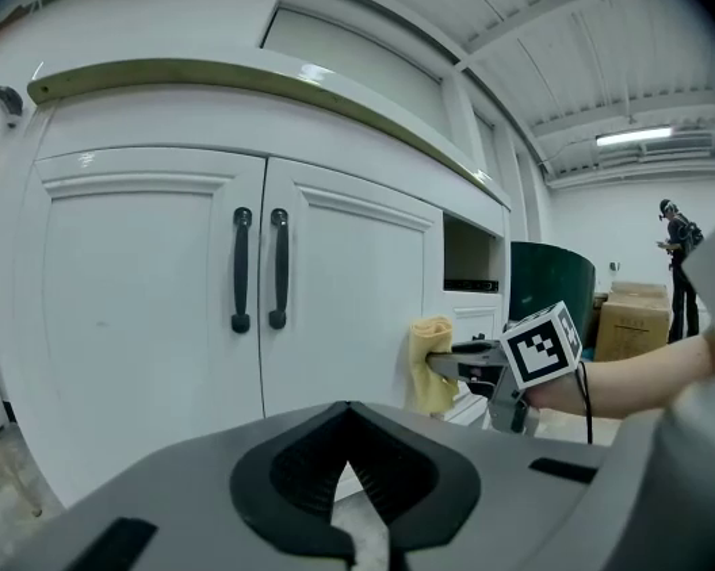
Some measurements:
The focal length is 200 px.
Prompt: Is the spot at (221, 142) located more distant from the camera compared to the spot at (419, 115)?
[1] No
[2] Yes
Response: 1

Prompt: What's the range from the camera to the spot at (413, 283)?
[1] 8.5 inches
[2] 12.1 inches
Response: 2

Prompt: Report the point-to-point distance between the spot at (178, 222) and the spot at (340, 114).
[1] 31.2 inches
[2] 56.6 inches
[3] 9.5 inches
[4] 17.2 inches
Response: 3

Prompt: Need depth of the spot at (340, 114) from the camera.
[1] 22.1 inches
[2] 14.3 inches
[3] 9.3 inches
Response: 3

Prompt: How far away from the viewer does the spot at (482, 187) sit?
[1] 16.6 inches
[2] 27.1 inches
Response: 1

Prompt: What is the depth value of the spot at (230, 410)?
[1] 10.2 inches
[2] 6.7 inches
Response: 2

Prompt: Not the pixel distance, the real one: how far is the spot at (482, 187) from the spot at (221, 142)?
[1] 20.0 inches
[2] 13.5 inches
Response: 1

